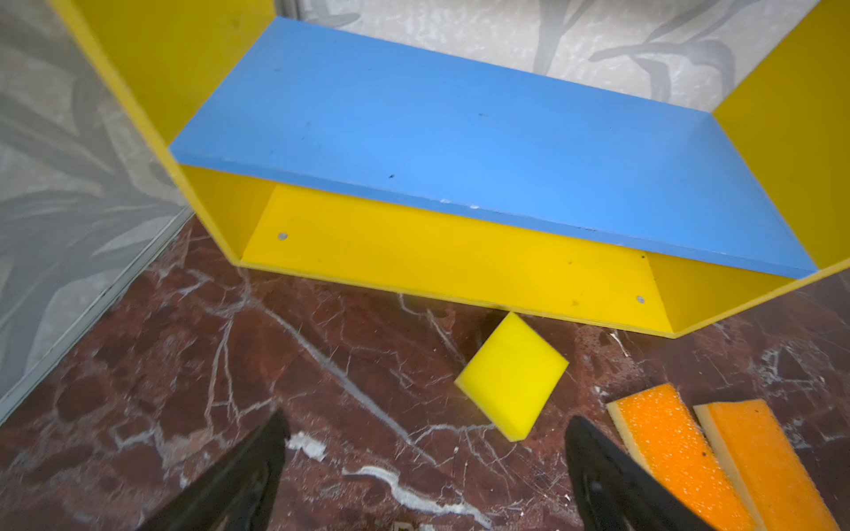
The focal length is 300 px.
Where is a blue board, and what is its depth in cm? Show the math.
Pixel: (334, 111)
Opposite edges: (218, 88), (764, 192)
Size in pixels = sqrt((764 - 218)^2 + (192 - 88)^2) = 556 px
Real size: about 48.2 cm
Distance from the camera = focal length * real size / size in pixels = 300 * 48.2 / 556 = 26.0 cm
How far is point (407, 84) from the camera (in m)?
0.280
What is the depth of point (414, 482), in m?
0.248
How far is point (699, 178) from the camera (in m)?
0.268
